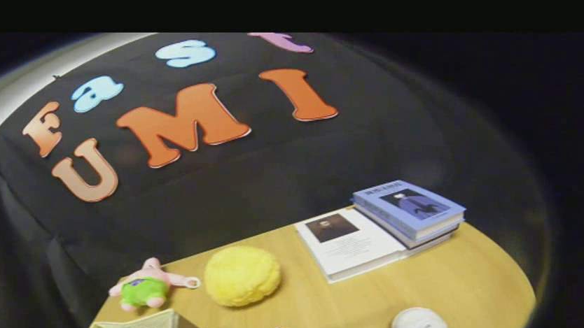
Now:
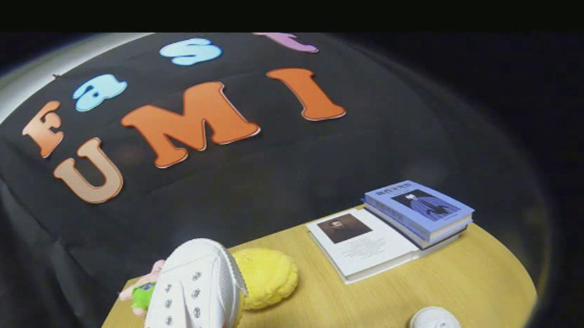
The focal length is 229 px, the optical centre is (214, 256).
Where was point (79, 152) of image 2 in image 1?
[76, 151]
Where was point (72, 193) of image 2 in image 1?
[69, 192]
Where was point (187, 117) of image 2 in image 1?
[179, 119]
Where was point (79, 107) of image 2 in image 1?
[77, 108]
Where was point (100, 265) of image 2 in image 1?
[95, 262]
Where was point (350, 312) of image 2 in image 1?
[332, 311]
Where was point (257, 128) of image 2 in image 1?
[248, 129]
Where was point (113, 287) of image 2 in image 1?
[107, 285]
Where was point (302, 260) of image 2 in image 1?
[289, 259]
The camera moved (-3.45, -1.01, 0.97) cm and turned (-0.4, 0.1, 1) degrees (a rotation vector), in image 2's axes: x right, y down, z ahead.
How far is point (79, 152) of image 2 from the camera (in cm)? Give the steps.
Match in image 1: (76, 151)
Lens distortion: too large to triangulate
Estimated depth ≈ 66.3 cm
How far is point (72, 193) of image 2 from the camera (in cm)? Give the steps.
Match in image 1: (69, 192)
Lens distortion: too large to triangulate
Estimated depth ≈ 77.4 cm
